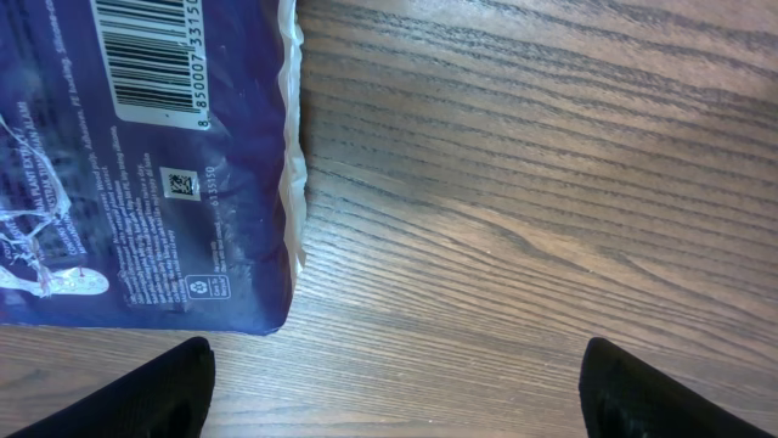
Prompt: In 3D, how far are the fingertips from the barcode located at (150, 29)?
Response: 85mm

